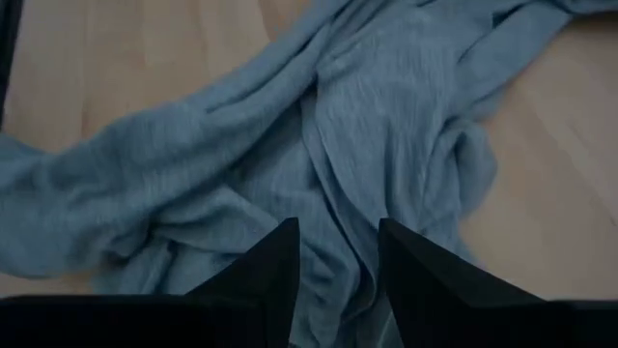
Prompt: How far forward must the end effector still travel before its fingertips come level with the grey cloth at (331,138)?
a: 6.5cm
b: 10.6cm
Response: a

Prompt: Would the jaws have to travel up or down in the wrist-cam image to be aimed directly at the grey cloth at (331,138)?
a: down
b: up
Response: b

